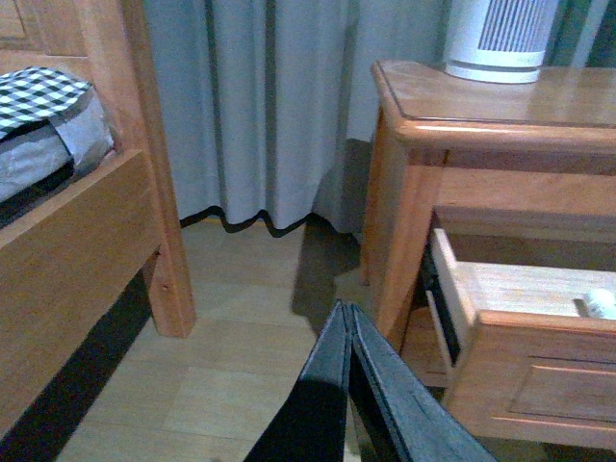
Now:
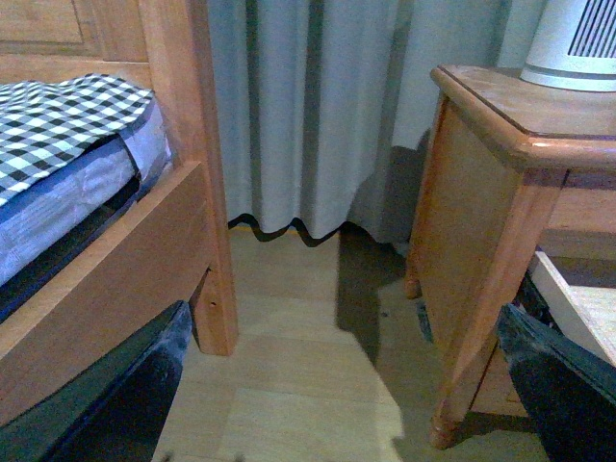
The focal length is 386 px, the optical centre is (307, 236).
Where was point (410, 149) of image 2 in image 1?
[364, 141]
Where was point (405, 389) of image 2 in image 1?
hidden
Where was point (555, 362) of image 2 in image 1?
on the gripper
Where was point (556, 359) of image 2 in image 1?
on the gripper
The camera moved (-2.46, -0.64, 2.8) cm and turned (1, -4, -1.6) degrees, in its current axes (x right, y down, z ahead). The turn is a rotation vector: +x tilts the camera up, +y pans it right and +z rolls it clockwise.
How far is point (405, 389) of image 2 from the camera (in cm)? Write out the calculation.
In image 1: hidden, so can't triangulate
Depth by eye ≈ 66.9 cm
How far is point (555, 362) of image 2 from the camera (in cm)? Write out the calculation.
In image 1: it moves with the camera, so can't triangulate
Depth by eye ≈ 8.1 cm
